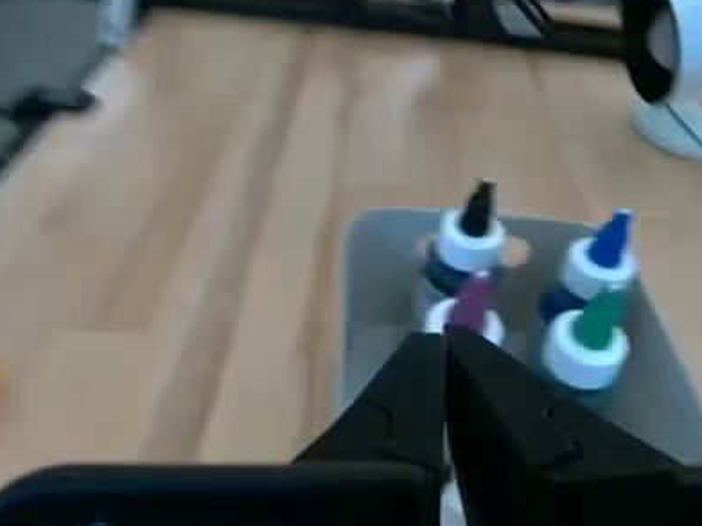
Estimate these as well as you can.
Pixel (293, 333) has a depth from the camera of 32.6 centimeters.
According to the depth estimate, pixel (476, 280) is 20.0 centimeters from the camera.
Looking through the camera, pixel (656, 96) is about 48.7 centimeters away.
